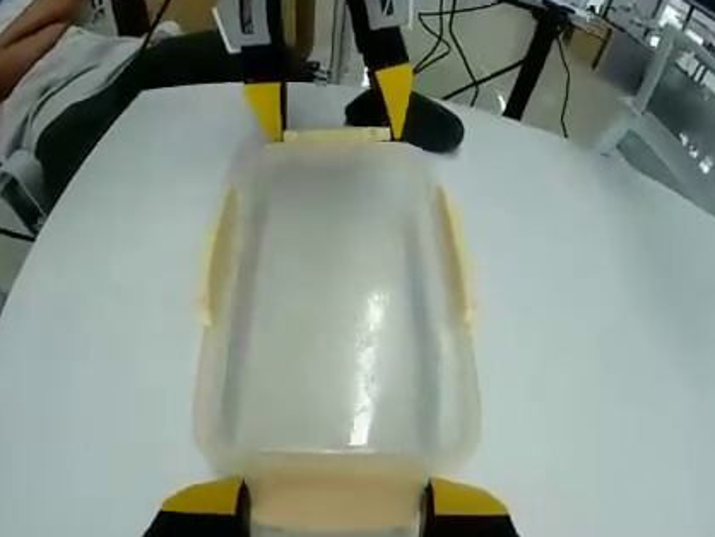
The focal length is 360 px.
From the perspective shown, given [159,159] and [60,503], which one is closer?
[60,503]

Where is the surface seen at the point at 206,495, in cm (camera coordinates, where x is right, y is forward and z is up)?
(-4.2, 8.1, -6.4)

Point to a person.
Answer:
(38, 48)

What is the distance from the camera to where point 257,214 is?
178 mm

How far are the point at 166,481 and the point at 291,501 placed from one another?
8.7cm

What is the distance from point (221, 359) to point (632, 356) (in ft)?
0.904

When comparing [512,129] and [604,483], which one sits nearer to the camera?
[604,483]

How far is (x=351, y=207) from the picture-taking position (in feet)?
0.592

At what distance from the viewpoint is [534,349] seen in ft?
0.650

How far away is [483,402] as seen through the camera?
177 millimetres

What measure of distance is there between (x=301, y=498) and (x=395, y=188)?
152mm

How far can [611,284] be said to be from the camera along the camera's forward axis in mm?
237

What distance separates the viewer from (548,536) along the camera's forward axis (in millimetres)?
136

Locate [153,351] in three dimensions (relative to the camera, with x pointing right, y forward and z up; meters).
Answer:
(-0.112, 0.172, -0.044)

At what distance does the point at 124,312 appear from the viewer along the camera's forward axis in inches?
7.17

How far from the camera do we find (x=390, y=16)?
157 mm

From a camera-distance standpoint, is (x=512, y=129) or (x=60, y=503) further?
(x=512, y=129)

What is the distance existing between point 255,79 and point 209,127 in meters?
0.142
